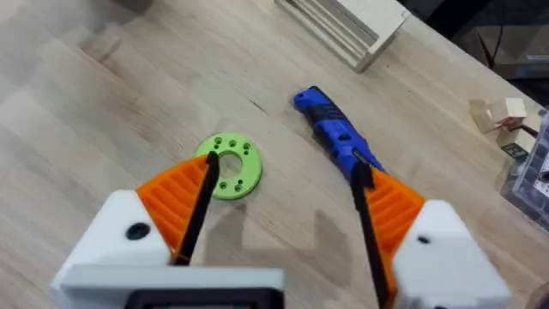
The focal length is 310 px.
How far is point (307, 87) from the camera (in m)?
0.481
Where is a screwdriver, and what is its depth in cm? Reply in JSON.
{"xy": [334, 136], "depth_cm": 42.2}
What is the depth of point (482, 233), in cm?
45.8
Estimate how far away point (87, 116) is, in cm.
41.8
